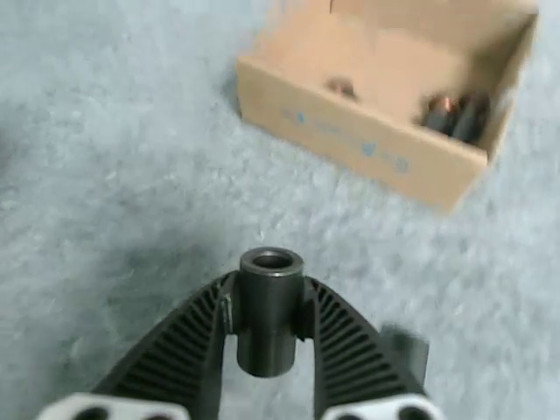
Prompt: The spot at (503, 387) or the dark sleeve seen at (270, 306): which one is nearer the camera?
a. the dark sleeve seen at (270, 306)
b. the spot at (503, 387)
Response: a

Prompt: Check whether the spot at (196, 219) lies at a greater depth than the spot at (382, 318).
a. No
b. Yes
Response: b

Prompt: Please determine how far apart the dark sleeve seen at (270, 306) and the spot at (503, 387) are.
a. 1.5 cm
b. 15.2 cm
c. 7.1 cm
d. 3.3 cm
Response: b

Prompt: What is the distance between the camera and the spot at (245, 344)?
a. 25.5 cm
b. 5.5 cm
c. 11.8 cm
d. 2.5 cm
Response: c

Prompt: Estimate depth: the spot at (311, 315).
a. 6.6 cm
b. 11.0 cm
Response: b

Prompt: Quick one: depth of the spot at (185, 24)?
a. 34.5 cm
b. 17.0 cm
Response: a

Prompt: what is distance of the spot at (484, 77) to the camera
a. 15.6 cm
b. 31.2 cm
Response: b

